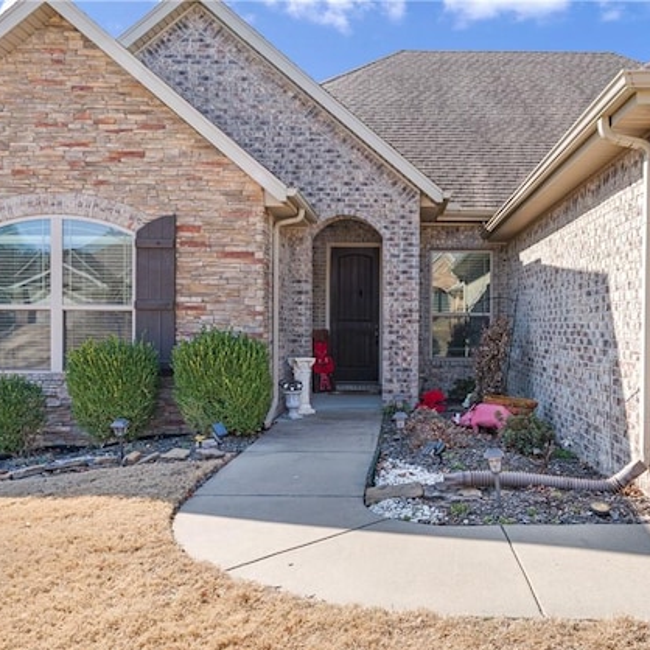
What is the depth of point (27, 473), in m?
6.082
